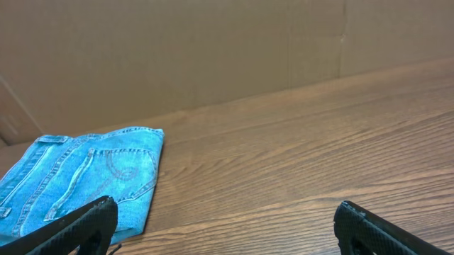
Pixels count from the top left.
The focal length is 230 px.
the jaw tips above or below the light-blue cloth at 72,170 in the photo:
below
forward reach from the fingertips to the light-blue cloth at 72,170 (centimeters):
22.9
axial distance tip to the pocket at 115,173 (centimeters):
21.7
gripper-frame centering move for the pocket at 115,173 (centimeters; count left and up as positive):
[17.3, -14.9]
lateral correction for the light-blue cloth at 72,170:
left
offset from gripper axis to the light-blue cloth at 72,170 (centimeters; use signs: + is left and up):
[25.1, -15.1]
